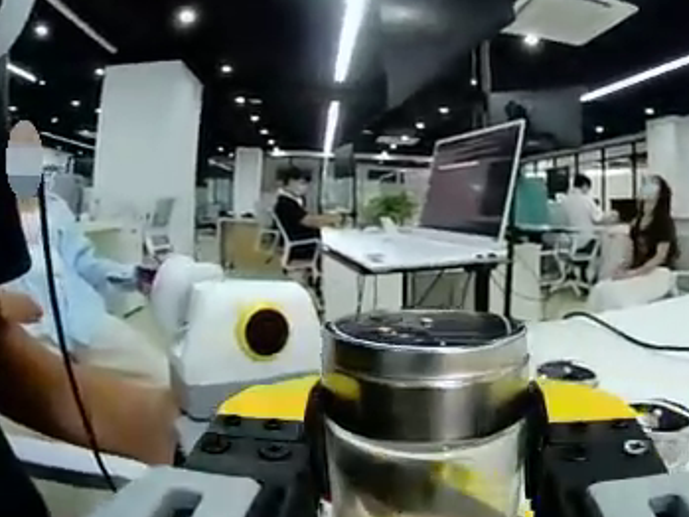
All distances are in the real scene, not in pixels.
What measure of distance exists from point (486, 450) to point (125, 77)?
17.538 feet

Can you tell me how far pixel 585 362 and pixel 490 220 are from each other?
0.338m

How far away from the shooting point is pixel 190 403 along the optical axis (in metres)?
0.169

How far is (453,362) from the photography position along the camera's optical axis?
0.280 feet

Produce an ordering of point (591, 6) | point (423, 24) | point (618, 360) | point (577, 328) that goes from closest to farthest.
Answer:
point (618, 360), point (577, 328), point (423, 24), point (591, 6)

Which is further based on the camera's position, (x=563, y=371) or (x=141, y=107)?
(x=141, y=107)

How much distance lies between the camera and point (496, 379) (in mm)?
87

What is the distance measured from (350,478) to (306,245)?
3533mm

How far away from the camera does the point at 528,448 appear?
0.092 meters

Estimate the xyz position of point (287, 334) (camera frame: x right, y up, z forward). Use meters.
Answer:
(-0.027, -0.035, 0.188)

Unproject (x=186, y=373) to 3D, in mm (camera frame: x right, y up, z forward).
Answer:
(-69, -50, 166)

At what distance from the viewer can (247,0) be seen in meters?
3.159

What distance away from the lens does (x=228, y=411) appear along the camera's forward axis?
95 millimetres

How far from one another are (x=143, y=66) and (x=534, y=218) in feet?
15.144

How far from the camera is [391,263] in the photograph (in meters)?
0.641

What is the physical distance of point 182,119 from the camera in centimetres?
467.1

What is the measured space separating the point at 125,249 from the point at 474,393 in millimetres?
3321

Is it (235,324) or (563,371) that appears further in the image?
(563,371)

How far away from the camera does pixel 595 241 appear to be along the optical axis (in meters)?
3.396

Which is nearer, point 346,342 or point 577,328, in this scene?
point 346,342

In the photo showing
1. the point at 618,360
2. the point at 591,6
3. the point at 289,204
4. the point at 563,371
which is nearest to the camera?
the point at 563,371

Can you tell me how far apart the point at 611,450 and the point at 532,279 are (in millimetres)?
2221

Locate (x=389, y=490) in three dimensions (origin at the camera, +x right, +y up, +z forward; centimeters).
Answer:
(0.8, -5.5, 8.8)
